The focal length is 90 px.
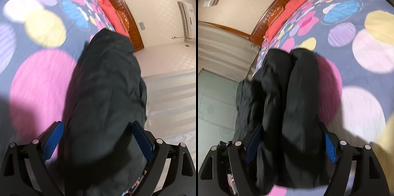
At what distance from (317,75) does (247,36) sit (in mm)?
1930

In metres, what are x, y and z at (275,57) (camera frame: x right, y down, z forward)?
(-0.037, -0.073, 0.152)

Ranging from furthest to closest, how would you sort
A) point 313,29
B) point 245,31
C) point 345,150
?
point 245,31
point 313,29
point 345,150

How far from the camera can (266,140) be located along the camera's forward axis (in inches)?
4.01

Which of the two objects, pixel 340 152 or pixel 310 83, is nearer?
pixel 340 152

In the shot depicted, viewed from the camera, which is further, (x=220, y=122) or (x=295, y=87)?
(x=220, y=122)

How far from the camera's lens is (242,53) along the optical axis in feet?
5.086

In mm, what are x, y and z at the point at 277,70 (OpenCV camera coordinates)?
(-30, -44, 143)

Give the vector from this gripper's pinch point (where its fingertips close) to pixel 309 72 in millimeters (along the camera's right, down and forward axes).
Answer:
(27, -78, 7)

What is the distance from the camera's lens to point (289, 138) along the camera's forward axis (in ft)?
0.336

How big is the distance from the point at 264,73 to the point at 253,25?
180.8 centimetres

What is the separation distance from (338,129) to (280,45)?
508 millimetres

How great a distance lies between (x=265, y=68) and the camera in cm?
15.0

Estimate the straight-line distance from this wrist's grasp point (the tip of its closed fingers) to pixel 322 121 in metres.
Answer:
0.053

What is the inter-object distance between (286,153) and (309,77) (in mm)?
107

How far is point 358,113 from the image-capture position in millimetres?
95

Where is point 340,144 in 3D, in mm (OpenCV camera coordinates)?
(42, 44, 73)

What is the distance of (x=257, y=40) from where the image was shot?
1.398 metres

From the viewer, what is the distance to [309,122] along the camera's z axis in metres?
0.102

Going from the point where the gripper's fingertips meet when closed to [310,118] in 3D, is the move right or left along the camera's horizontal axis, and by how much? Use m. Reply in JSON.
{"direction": "right", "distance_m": 0.023}

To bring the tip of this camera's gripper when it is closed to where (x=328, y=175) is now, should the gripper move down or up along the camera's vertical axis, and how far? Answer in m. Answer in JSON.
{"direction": "down", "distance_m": 0.071}

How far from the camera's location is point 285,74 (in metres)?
0.143

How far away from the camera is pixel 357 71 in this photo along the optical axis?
4.21 inches

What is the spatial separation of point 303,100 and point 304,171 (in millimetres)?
86

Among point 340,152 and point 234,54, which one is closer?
point 340,152

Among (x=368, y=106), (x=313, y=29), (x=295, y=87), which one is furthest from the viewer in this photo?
(x=313, y=29)

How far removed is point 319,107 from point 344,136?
7.0cm
